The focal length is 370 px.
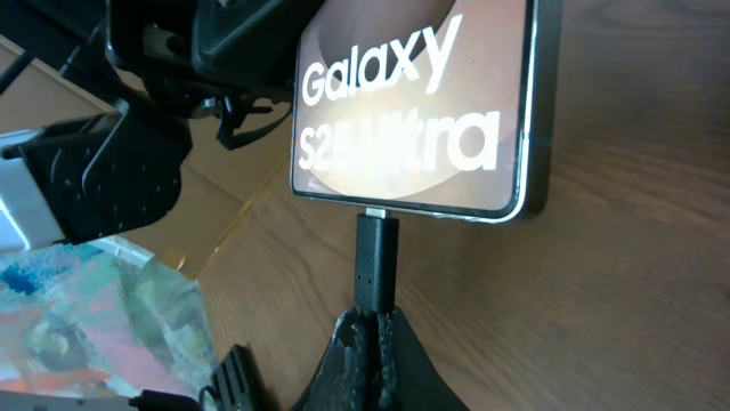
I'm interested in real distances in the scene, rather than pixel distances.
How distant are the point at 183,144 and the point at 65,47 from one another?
6.6 centimetres

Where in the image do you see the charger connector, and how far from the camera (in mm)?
(374,257), 87 mm

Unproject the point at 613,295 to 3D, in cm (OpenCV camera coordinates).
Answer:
(18.8, 6.8, 27.3)

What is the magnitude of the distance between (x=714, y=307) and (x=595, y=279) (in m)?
0.068

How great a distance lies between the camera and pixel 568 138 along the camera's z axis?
37.8 cm

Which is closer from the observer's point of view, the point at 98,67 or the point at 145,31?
the point at 145,31

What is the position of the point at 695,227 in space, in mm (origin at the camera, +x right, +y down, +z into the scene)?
(240, 17, 263)

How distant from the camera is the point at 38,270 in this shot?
2.335 ft

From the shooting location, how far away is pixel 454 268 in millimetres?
381

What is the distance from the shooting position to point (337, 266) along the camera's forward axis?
514 mm

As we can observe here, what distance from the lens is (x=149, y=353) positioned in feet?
2.761

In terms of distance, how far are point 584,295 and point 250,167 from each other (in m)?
0.705

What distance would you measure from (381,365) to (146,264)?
870 mm

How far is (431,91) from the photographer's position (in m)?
0.074

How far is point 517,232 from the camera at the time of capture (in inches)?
14.03

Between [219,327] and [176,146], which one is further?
[219,327]

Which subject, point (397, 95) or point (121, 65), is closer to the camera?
point (397, 95)

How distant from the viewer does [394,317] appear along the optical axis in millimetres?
85
